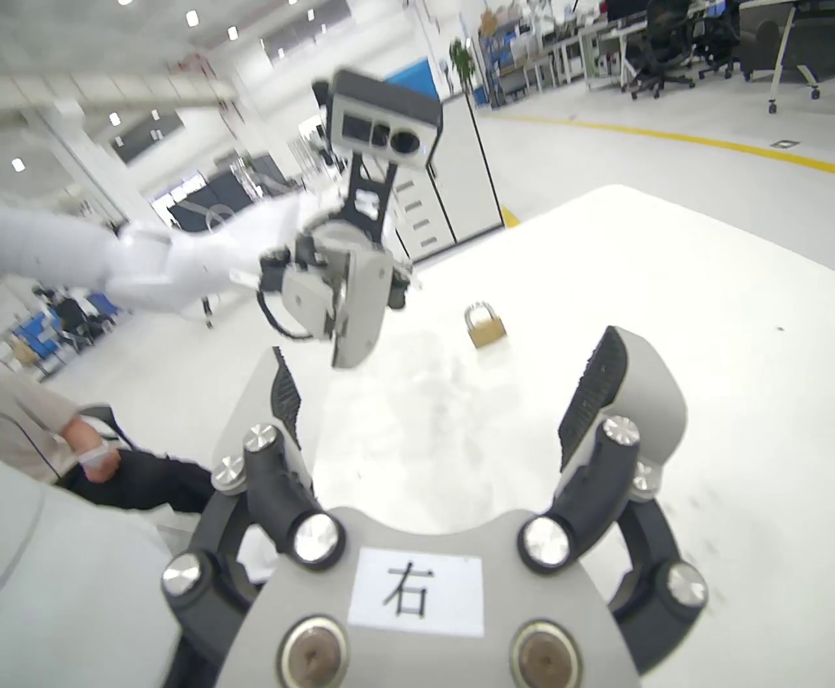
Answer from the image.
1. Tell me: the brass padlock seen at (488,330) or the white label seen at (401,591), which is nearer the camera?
Going with the white label.
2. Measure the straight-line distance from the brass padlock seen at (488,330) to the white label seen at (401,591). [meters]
Just about 0.357 meters.
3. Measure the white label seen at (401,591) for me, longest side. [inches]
I make the white label seen at (401,591) about 0.9 inches.
